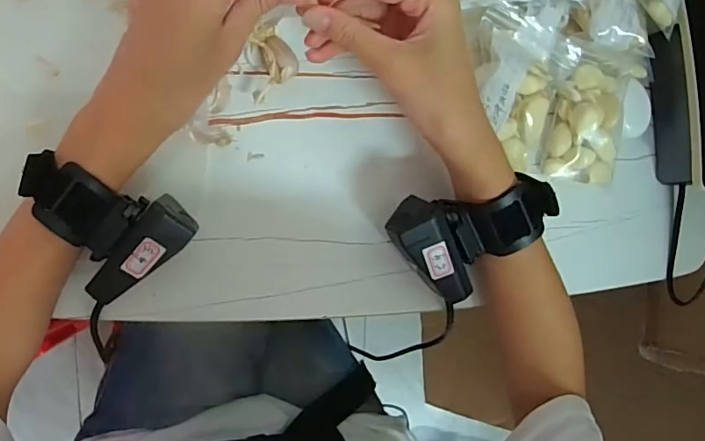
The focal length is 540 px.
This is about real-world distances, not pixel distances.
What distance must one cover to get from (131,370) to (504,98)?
376 millimetres

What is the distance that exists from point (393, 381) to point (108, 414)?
798mm

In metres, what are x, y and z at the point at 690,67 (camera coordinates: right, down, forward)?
(0.287, -0.110, 0.366)

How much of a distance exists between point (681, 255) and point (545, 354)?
20.2 cm

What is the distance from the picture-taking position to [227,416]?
442 mm

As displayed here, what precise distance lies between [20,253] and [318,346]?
0.343 metres

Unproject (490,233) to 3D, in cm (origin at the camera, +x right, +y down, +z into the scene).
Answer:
(8.2, 0.8, 31.1)

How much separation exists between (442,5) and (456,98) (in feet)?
0.160

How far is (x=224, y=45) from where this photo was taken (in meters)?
0.245

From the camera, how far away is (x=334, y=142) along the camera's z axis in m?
0.349

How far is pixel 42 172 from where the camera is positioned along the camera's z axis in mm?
227

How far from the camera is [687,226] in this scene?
42.9 cm

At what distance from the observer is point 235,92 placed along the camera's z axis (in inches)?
12.94

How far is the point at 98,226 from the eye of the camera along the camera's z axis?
0.261 metres

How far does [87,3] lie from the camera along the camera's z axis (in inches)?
11.58

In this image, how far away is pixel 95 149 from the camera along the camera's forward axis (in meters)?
0.242

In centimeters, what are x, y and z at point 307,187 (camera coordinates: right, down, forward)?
(-2.9, -2.1, 34.4)
